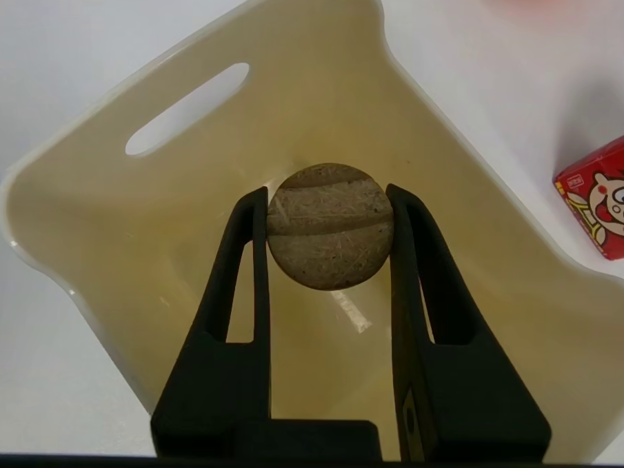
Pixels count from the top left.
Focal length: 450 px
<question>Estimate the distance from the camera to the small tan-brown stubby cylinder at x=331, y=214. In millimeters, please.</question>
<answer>Looks like 109 mm.</answer>
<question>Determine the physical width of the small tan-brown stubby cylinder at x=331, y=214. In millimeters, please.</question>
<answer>Roughly 30 mm.</answer>
